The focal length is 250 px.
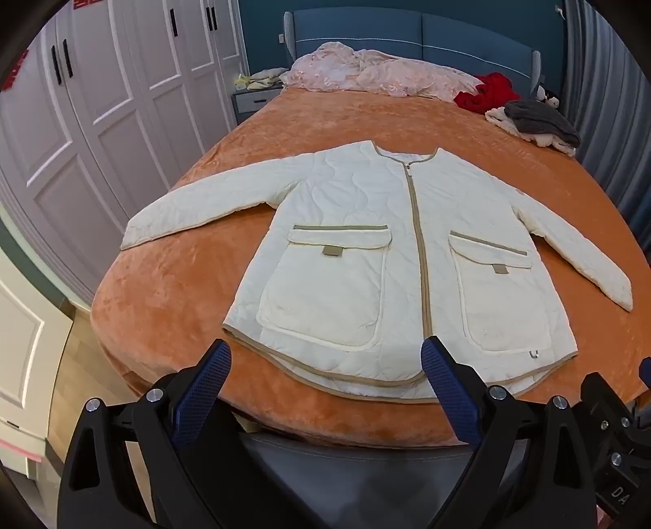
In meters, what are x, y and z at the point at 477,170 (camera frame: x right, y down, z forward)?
(0.377, -0.261, 0.512)

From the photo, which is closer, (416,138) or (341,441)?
(341,441)

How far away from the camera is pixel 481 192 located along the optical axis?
456 millimetres

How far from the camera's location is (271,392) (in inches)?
10.93

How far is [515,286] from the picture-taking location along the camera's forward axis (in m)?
0.317

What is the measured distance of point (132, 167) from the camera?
87.0 centimetres

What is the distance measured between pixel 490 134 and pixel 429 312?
942mm

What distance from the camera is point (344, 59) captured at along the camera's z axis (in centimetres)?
105.9

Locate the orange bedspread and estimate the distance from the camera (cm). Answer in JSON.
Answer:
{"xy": [171, 293], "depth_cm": 36.0}

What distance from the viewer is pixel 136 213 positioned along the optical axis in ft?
3.186

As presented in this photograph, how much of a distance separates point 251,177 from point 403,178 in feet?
1.095

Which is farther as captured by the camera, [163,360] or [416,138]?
[416,138]

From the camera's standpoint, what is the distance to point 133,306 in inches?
13.66

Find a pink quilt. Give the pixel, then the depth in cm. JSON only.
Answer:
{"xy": [366, 73], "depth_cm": 104.8}

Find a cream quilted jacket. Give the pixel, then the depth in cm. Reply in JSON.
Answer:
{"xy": [366, 252], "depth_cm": 37.4}

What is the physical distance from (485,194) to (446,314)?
325 mm

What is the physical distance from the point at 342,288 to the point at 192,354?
8.93 inches

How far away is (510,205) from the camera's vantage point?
0.423 m

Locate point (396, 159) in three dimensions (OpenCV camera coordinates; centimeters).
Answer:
(17.2, -28.3, 56.1)

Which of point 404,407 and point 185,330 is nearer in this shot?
point 404,407

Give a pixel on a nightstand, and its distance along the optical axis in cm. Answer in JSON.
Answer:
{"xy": [252, 100], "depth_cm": 151.3}
